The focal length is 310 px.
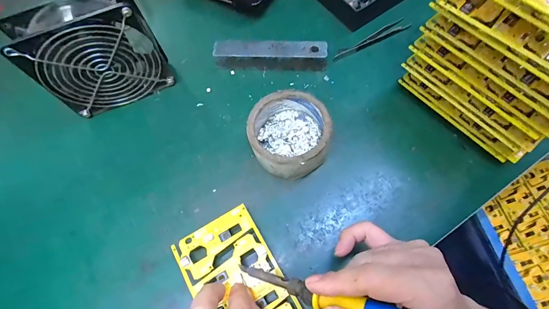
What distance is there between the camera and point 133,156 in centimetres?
36.7

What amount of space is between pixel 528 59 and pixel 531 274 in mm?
527

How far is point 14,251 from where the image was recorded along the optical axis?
0.334 meters

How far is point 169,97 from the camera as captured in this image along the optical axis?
1.288 feet

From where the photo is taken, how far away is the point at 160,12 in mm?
459

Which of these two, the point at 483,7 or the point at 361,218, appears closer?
the point at 483,7

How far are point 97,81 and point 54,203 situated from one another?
5.68 inches

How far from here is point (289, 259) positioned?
12.12 inches

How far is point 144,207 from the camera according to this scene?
0.342 m

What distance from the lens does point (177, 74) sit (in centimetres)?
40.4

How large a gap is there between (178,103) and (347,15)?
0.798ft

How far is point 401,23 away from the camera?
16.00 inches

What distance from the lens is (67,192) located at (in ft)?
1.191

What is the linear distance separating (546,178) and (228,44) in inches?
28.45

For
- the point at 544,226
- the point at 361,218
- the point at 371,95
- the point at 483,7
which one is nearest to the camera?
the point at 483,7

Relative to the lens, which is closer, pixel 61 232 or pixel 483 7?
pixel 483 7

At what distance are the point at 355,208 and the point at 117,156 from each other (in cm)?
27.8

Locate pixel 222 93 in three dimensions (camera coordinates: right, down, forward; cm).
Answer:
(-6.4, -7.5, 38.8)

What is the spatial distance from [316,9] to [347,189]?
26.6 cm

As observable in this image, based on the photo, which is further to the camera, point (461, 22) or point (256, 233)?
point (256, 233)

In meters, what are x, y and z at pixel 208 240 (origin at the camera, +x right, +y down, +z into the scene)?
(-0.063, 0.082, 0.300)

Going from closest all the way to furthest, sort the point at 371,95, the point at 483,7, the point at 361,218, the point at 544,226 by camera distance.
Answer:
1. the point at 483,7
2. the point at 361,218
3. the point at 371,95
4. the point at 544,226

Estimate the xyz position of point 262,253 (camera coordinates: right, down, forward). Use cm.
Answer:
(-1.1, 9.3, 29.2)
